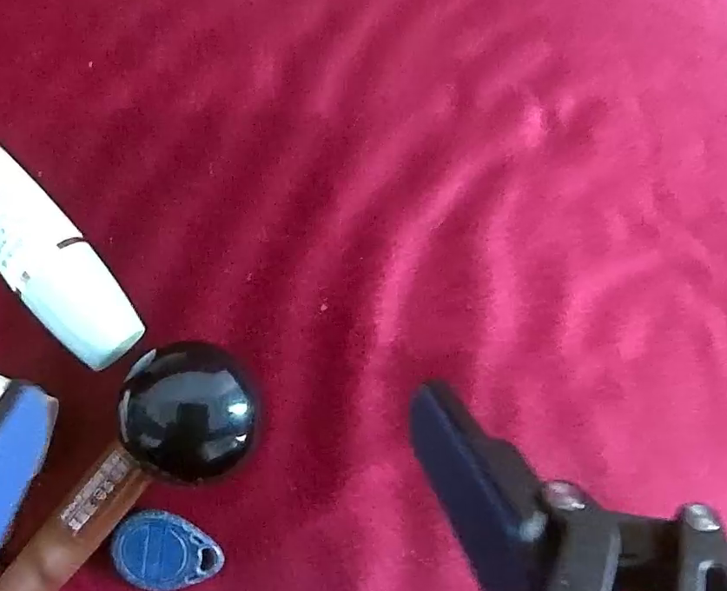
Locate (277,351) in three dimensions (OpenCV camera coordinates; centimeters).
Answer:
(-2.5, 1.7, 15.9)

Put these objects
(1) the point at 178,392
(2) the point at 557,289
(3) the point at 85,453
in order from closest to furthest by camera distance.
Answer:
(1) the point at 178,392 < (3) the point at 85,453 < (2) the point at 557,289

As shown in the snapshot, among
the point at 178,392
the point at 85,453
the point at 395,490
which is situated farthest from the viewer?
the point at 395,490

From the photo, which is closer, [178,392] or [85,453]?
[178,392]

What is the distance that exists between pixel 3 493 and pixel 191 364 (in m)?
0.055

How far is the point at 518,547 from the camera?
0.072m

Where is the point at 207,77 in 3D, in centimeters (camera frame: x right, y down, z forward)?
(-5.1, -7.4, 16.5)

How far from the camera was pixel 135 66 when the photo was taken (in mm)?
159

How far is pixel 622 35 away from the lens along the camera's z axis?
0.223m

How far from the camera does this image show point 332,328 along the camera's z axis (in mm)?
164

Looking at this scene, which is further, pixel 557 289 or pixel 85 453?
pixel 557 289

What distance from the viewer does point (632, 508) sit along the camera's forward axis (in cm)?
18.6

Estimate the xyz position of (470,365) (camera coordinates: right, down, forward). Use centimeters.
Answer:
(3.6, 2.3, 17.5)

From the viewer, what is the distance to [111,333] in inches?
5.14

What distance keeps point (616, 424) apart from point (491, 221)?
9.4 cm

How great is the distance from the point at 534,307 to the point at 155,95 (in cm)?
15.1

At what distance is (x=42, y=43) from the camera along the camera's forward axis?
151 mm

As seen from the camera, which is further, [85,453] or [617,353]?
[617,353]

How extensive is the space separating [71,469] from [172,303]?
61 mm

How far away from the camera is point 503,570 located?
75 millimetres

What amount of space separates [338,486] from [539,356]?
0.270 feet

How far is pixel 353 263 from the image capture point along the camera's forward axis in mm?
169

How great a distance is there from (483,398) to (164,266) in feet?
0.366
